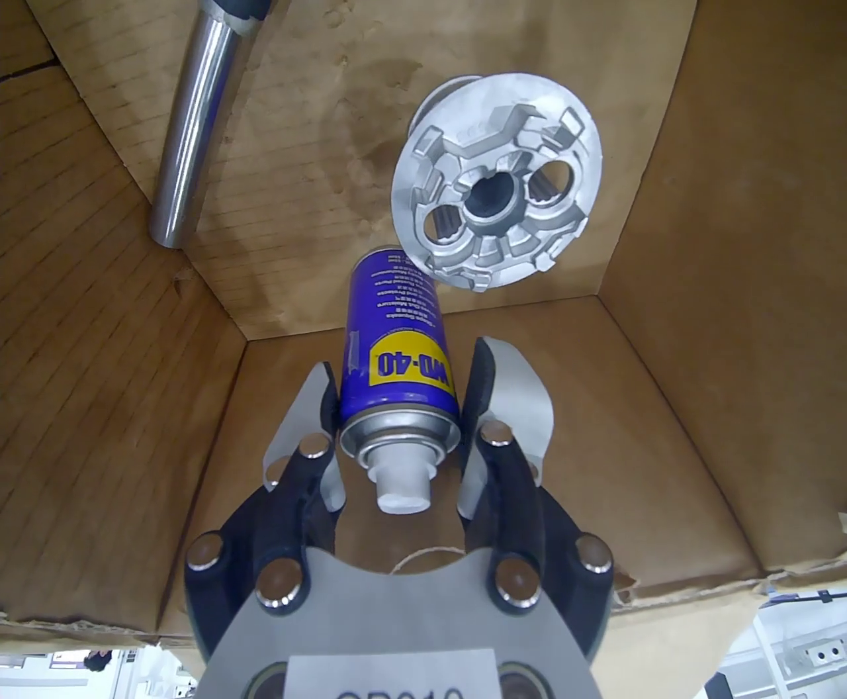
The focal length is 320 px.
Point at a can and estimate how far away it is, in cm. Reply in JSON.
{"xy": [398, 389], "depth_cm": 10.1}
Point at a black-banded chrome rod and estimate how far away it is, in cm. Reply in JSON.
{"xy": [225, 28], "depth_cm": 9.1}
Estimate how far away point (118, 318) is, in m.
0.13
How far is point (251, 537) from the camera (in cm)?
7.1
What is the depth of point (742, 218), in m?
0.10
